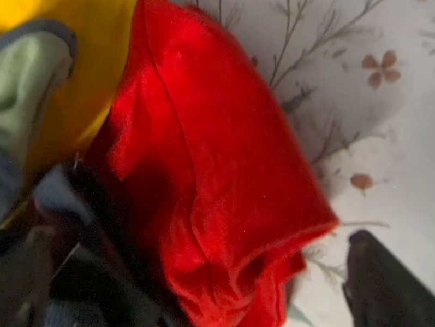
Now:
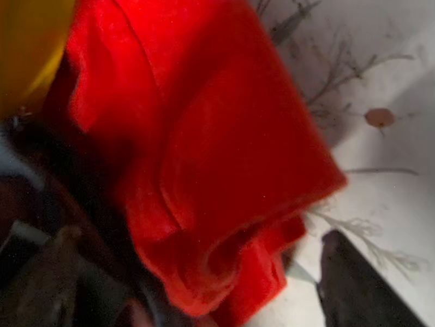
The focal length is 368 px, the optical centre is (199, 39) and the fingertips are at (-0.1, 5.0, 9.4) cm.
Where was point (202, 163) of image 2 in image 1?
[226, 203]
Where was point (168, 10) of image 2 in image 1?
[201, 84]
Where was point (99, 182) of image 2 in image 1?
[127, 223]
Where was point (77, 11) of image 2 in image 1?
[125, 79]
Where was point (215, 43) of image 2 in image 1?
[242, 114]
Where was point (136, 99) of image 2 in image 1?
[168, 152]
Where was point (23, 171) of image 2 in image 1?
[77, 208]
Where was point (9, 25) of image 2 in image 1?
[74, 86]
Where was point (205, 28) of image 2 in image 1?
[229, 100]
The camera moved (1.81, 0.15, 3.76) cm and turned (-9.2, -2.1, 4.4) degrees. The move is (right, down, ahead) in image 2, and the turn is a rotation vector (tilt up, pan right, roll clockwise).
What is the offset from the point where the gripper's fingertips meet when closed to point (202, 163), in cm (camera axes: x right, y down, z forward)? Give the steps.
Match in image 1: (226, 203)
Lens distortion: small
Without the rotation = (226, 203) rotated by (9.2, 2.1, -4.4) degrees = (247, 134)
Shift in x = 247 - 202 = 45 px
Pixels from centre = 247 - 199 = 48 px
Depth = (focal length × move right - pixels from centre × move ahead) / shift = (368 × 1.81 - 48 × 3.76) / 45 = (666.08 - 180.48) / 45 = 485.6 / 45 = 10.8 cm
Right of the camera ≈ 0.1 cm
Down from the camera ≈ 3.4 cm
From the fingertips = (right, down, depth) - fingertips = (0.1, 3.4, 10.8) - (-0.1, 5.0, 9.4) = (0.2, -1.6, 1.4) cm
If I closed now, would that point be between the fingertips? no
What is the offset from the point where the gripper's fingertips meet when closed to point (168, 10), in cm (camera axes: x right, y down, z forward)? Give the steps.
Match in image 1: (201, 84)
Lens distortion: small
Without the rotation = (201, 84) rotated by (9.2, 2.1, -4.4) degrees = (216, 24)
Shift in x = 216 - 168 = 48 px
Pixels from centre = 216 - 199 = 17 px
Depth = (focal length × move right - pixels from centre × move ahead) / shift = (368 × 1.81 - 17 × 3.76) / 48 = (666.08 - 63.92) / 48 = 602.16 / 48 = 12.5 cm
Right of the camera = (x - centre x) × depth / focal length = (168 - 199) × 12.5 / 368 = -1.1 cm
Down from the camera = (y - centre y) × depth / focal length = (10 - 39) × 12.5 / 368 = -1.0 cm
From the fingertips = (right, down, depth) - fingertips = (-1.1, -1.0, 12.5) - (-0.1, 5.0, 9.4) = (-1.0, -6.0, 3.1) cm
If I closed now, would that point be between the fingertips? no
